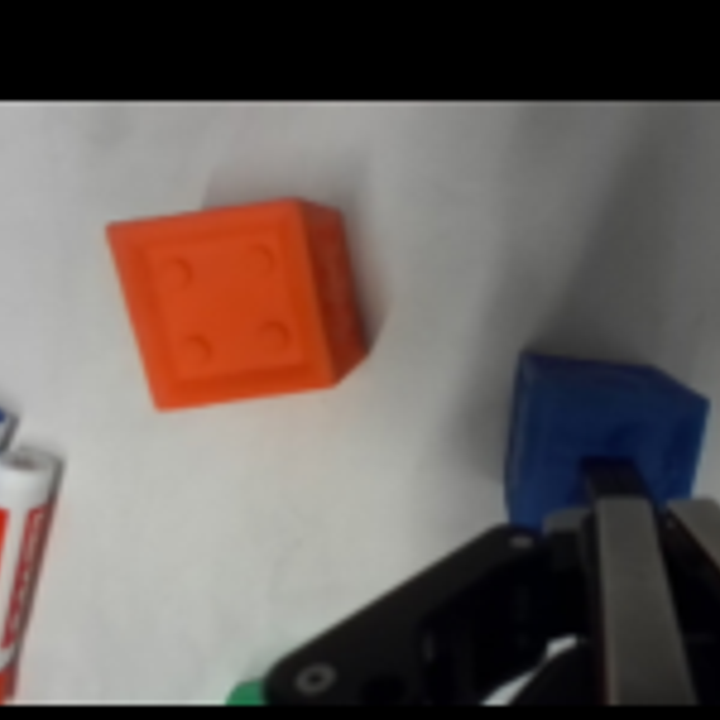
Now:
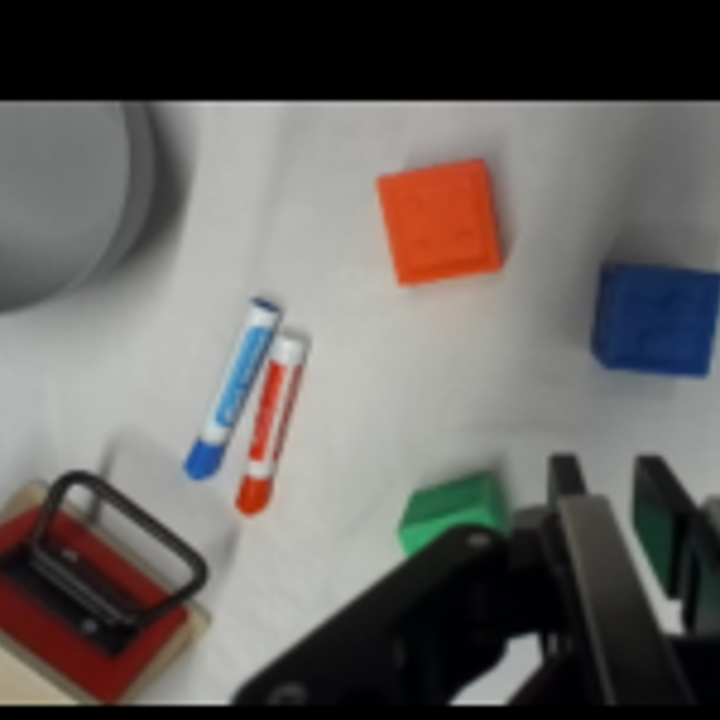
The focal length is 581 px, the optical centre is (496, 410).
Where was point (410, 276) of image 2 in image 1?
[178, 394]
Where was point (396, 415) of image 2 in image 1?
[206, 575]
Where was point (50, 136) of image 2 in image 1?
out of view
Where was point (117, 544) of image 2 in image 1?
out of view
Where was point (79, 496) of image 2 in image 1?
out of view
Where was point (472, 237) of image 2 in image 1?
[287, 333]
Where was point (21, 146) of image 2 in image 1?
out of view
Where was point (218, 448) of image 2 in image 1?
out of view
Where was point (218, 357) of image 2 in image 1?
out of view
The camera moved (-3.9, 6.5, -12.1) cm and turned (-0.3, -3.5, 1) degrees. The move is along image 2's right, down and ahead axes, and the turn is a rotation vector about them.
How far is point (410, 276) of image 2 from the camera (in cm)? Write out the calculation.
Same point in image 1: (178, 394)
Lens distortion: small
Without the rotation = (178, 394) rotated by (0.3, 3.5, -1) degrees = (222, 397)
Shift in x = 222 - 410 = -188 px
Pixels from centre = 222 - 496 = -274 px
Depth = (focal length · move right - pixels from centre · move ahead) / shift = (581 · (-3.9) - (-274) · (-12.1)) / (-188) = (-2265.9 - 3315.4) / (-188) = -5581.3 / (-188) = 29.7 cm
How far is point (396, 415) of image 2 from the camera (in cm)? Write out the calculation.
Same point in image 1: (206, 575)
Lens distortion: small
Without the rotation = (206, 575) rotated by (0.3, 3.5, -1) degrees = (252, 572)
Shift in y = 572 - 415 = 157 px
Pixels from centre = 572 - 410 = 162 px
Depth = (focal length · move down - pixels from centre · move ahead) / shift = (581 · 6.5 - 162 · (-12.1)) / 157 = (3776.5 - (-1960.2)) / 157 = 5736.7 / 157 = 36.5 cm
